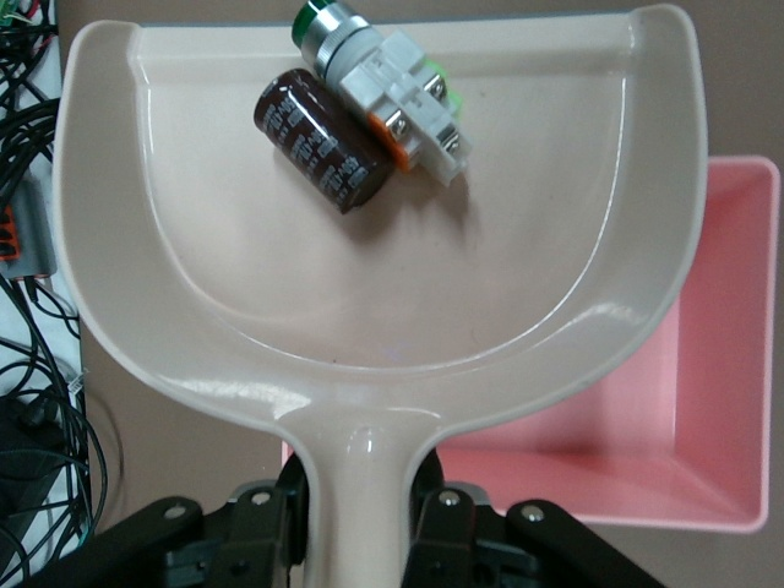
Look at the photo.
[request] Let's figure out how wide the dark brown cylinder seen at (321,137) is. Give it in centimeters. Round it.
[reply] About 3 cm.
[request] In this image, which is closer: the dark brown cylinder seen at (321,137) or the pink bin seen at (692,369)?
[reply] The dark brown cylinder sits closer.
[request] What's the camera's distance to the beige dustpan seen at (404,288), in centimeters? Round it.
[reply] Looks like 20 cm.
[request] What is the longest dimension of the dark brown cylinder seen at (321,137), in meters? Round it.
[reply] Maybe 0.06 m.
